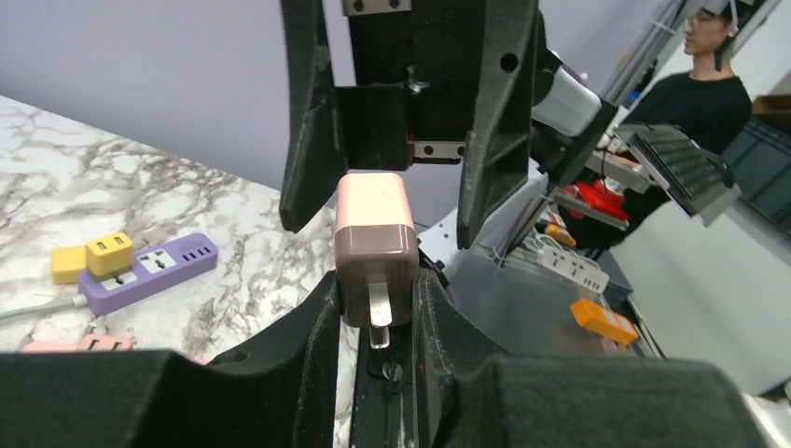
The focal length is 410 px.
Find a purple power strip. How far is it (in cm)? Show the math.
Position in the image: (173, 261)
Opposite edges: (141, 250), (156, 292)
Size in the image = √((156 − 141)² + (292 − 250)²) = 45 px
Real size ≈ 5.8 cm
Depth = focal length × real size / size in the image = 410 × 5.8 / 45 = 52.8 cm
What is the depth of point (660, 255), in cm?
248.9
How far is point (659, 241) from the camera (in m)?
2.527
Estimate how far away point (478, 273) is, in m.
0.817
